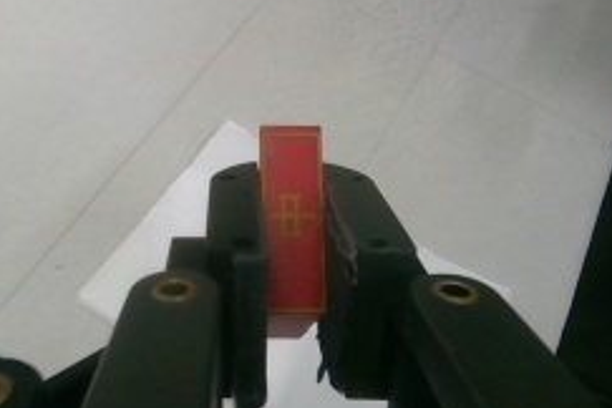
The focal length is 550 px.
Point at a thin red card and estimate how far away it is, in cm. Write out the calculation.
Location: (293, 232)
Opposite edges: (290, 126), (295, 335)
Apparent span = sqrt((295 - 290)^2 + (335 - 126)^2) = 209 px
True span ≈ 4.1 cm
Distance = focal length * true span / apparent span = 550 * 4.1 / 209 = 10.8 cm
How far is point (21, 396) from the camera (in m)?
0.06
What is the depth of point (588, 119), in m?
0.29
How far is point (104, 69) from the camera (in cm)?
25.9
